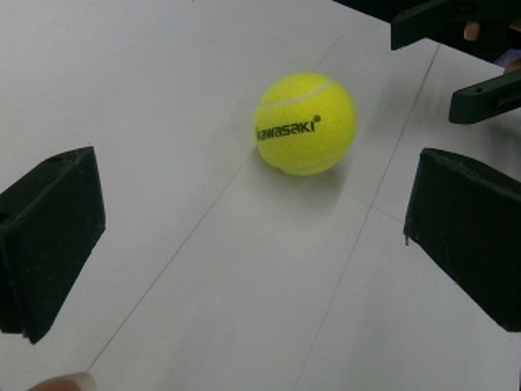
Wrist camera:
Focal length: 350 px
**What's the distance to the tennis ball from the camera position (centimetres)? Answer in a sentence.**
Its depth is about 20.6 cm.

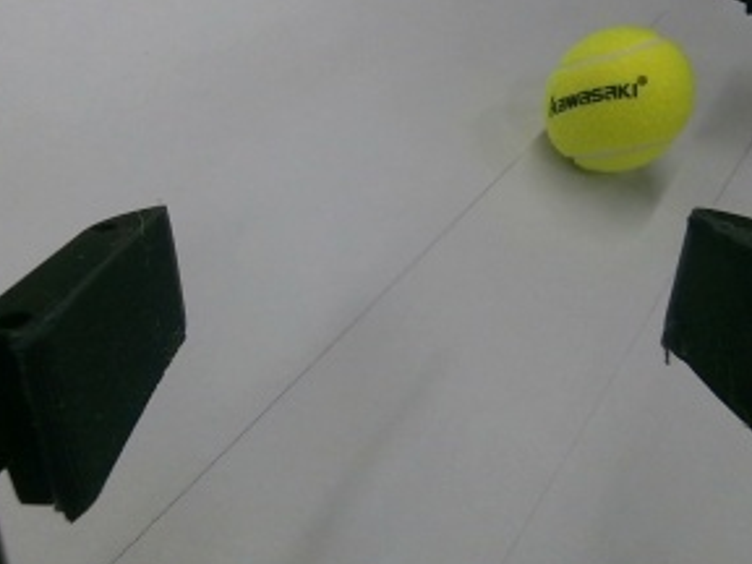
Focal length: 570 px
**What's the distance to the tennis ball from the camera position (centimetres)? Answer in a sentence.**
Its depth is about 24.3 cm.

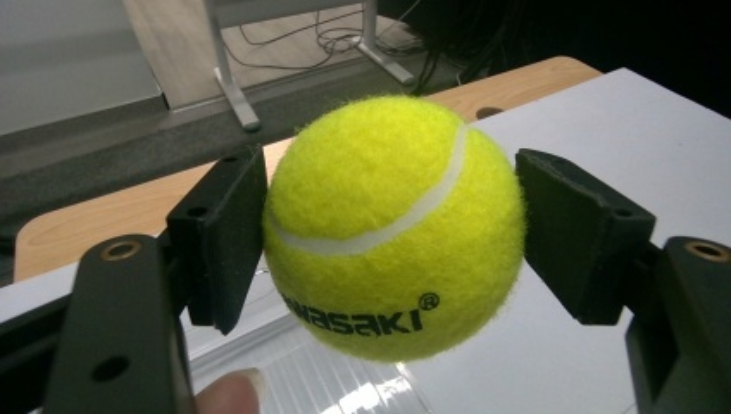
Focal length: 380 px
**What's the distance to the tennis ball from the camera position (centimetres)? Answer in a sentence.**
Its depth is about 6.5 cm.

